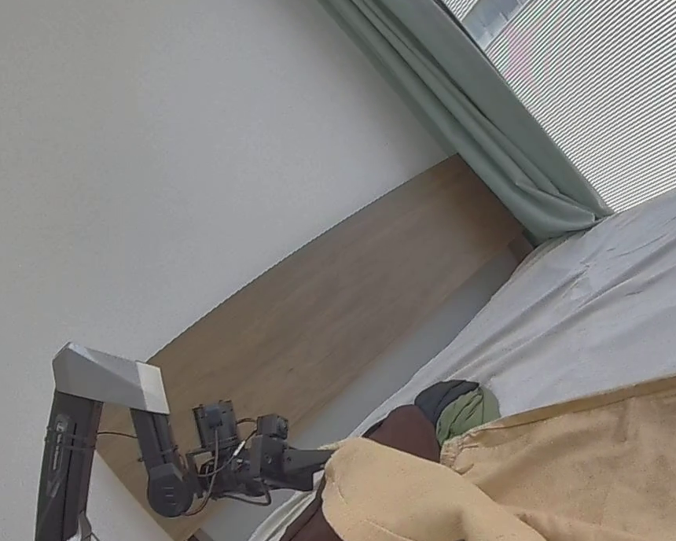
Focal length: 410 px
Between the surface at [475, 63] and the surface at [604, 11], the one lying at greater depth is the surface at [475, 63].
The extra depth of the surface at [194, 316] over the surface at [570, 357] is 59.8 cm.
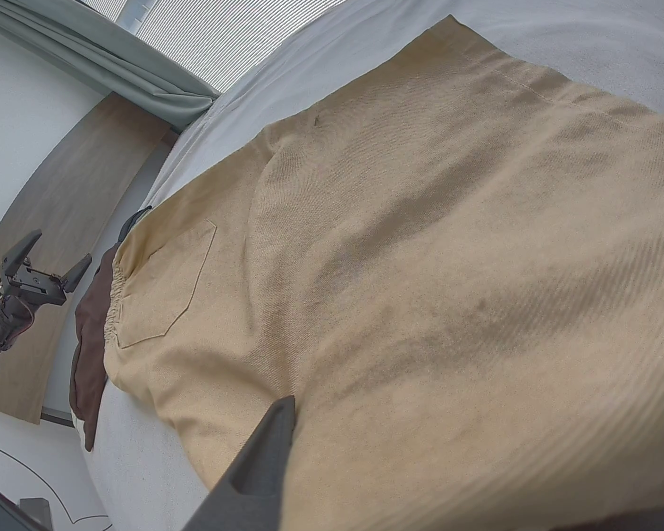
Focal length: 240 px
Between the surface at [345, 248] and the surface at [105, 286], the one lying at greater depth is the surface at [105, 286].
